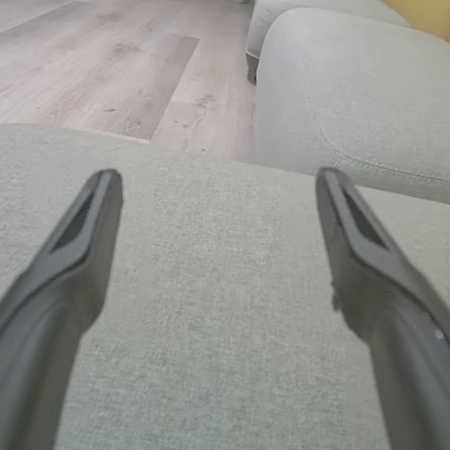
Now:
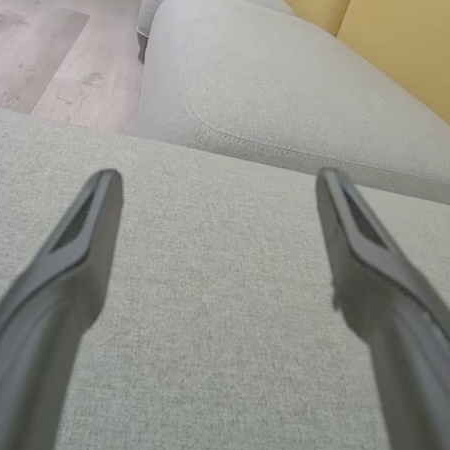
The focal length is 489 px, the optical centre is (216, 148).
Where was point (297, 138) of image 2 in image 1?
[442, 165]
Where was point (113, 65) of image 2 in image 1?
[224, 87]
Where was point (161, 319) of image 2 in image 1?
[358, 380]
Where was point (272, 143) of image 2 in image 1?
[415, 171]
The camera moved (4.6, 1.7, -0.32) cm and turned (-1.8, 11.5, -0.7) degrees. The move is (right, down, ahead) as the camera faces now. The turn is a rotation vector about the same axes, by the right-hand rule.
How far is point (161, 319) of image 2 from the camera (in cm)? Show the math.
Match in image 1: (358, 380)
Lens distortion: small
Corrected for the turn = (358, 380) rotated by (1.8, -11.5, 0.7) degrees = (252, 355)
Parallax in x = 252 - 161 = 91 px
Pixels from centre = 252 - 216 = 36 px
Depth = (focal length · move right - pixels from centre · move ahead) / parallax = (489 · 4.6 - 36 · (-0.32)) / 91 = (2249.4 - (-11.52)) / 91 = 2260.92 / 91 = 24.8 cm
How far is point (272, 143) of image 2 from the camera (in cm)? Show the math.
Match in image 1: (415, 171)
Lens distortion: small
Corrected for the turn = (415, 171) rotated by (1.8, -11.5, 0.7) degrees = (308, 156)
Parallax in x = 308 - 272 = 36 px
Pixels from centre = 308 - 216 = 92 px
Depth = (focal length · move right - pixels from centre · move ahead) / parallax = (489 · 4.6 - 92 · (-0.32)) / 36 = (2249.4 - (-29.44)) / 36 = 2278.84 / 36 = 63.3 cm
